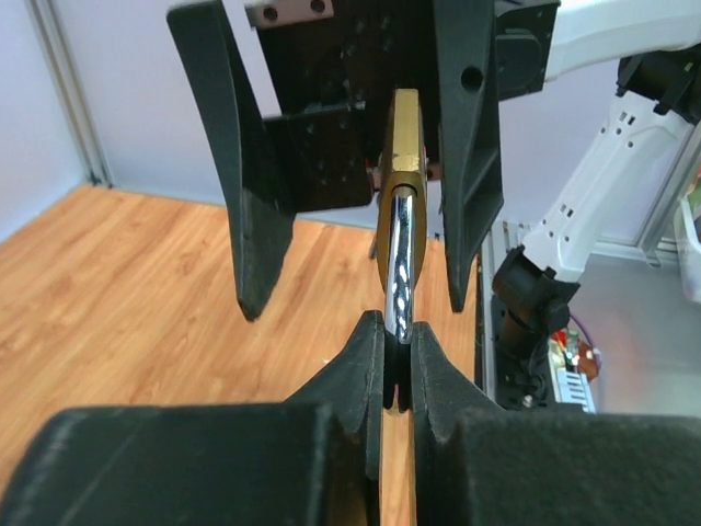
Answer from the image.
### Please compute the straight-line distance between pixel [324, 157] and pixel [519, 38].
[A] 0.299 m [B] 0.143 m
B

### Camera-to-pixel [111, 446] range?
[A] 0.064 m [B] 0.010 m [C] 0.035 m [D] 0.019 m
C

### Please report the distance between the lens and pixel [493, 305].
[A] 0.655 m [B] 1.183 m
A

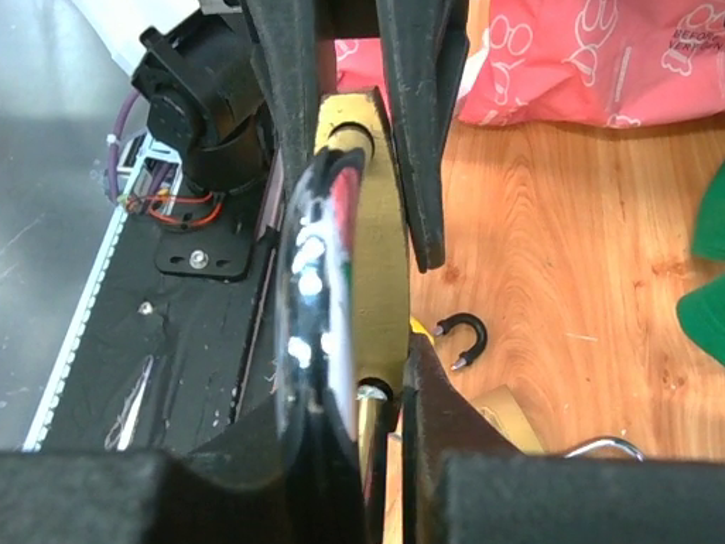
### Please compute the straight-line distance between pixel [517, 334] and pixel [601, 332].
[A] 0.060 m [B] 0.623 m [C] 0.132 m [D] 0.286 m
A

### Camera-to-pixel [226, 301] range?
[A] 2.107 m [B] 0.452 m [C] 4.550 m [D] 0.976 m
B

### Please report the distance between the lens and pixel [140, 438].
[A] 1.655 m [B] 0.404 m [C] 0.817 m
B

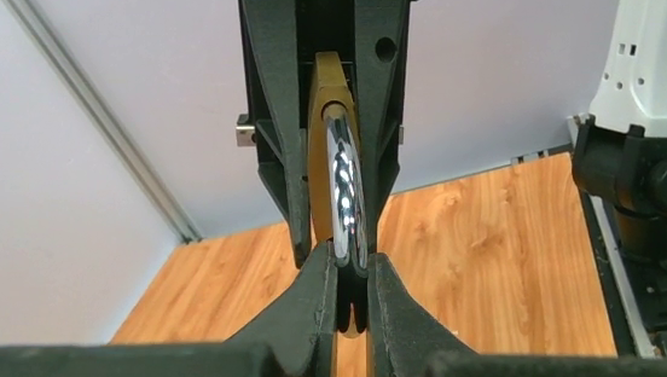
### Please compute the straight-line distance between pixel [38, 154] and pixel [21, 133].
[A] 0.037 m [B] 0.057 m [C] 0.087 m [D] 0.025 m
A

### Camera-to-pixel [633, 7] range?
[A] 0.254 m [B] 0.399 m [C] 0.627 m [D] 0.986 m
B

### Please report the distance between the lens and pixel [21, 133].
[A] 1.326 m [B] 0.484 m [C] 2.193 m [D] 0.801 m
D

